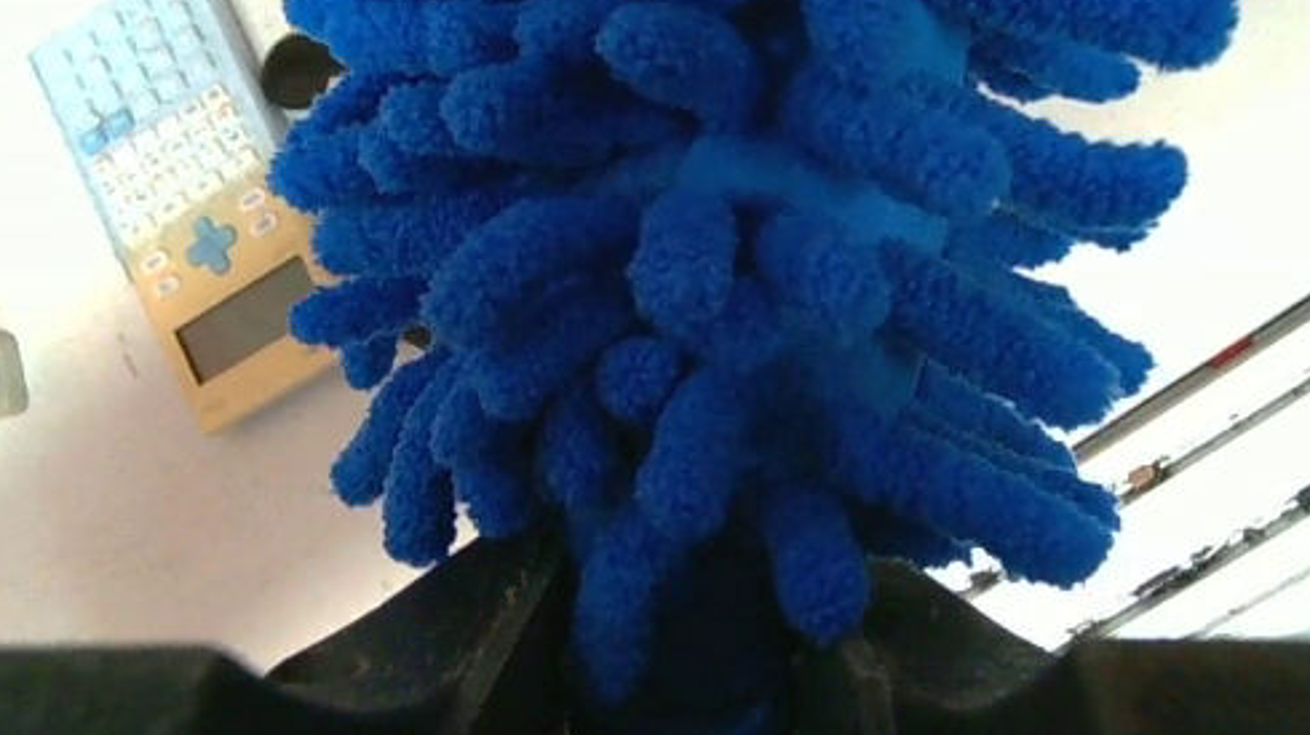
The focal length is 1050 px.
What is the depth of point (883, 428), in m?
0.10
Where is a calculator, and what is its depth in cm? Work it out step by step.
Position in the image: (172, 132)
Opposite edges: (113, 1), (293, 386)
Size in pixels = √((293 - 113)² + (386 - 1)²) = 425 px
Real size ≈ 15.7 cm
Depth = focal length × real size / size in pixels = 1050 × 15.7 / 425 = 38.8 cm
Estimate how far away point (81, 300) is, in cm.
40.4
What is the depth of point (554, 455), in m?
0.10
